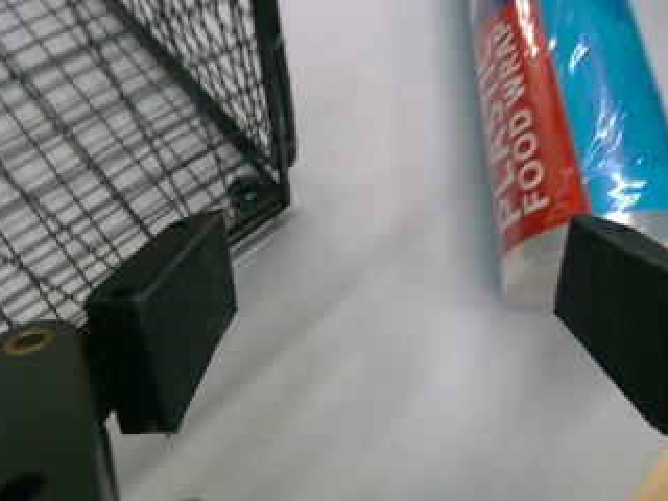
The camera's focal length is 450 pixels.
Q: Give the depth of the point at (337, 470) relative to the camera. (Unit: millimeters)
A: Estimated at 144 mm.
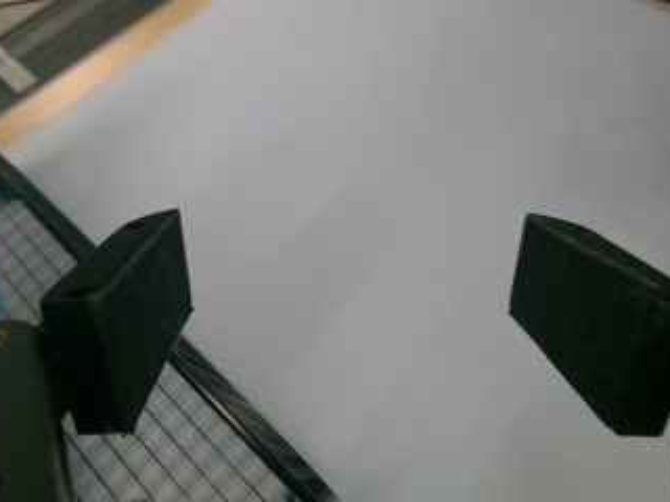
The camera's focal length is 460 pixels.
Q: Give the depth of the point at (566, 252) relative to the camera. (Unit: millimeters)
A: Estimated at 90 mm.
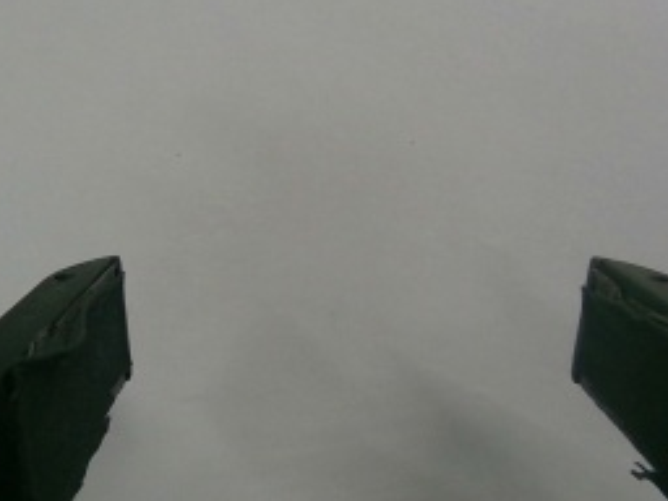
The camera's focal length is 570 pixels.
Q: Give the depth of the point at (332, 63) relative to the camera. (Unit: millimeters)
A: Estimated at 180 mm.
